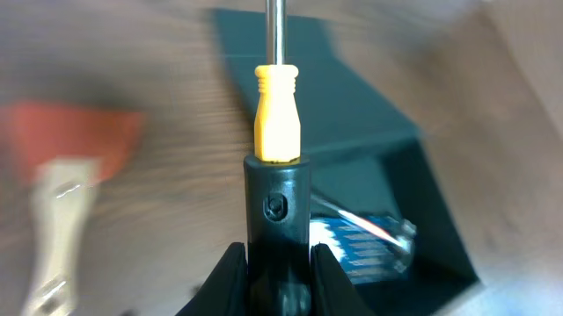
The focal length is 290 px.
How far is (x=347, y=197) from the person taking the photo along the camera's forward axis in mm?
367

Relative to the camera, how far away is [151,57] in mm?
326

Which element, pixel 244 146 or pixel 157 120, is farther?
pixel 244 146

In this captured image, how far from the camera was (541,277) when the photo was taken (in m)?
0.48

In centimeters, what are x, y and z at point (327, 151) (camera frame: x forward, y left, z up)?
(29.2, -4.5, 0.8)

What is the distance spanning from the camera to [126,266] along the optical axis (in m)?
0.25

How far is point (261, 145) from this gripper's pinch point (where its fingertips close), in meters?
0.04

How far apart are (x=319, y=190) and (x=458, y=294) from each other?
7.06 inches

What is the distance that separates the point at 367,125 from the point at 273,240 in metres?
0.28

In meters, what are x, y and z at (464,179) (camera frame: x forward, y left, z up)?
(0.489, -0.313, -0.036)

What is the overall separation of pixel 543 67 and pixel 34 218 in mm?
1025

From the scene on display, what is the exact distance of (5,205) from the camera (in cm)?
22.8

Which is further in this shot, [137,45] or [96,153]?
[137,45]

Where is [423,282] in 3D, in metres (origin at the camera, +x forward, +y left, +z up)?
(0.341, -0.169, -0.149)

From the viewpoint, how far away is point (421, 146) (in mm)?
339

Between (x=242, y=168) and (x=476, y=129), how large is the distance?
49.3 cm

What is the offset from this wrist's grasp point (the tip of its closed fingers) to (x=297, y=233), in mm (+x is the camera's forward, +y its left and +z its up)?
(-17, -5, 13)

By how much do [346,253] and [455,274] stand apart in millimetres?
127

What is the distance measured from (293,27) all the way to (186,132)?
24.5cm

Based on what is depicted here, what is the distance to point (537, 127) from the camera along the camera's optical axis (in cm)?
67.5

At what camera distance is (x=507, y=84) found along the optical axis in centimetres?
68.9

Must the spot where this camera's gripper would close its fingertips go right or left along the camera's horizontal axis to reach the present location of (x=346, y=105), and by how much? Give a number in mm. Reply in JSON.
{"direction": "right", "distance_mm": 77}

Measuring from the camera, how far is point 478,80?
634mm

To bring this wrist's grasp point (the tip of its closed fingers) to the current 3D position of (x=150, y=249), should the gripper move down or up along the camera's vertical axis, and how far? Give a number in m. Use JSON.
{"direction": "down", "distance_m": 0.050}

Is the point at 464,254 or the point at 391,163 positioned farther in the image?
the point at 391,163

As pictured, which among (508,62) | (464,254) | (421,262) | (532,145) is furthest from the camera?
(508,62)

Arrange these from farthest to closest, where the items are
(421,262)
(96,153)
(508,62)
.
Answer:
(508,62), (421,262), (96,153)
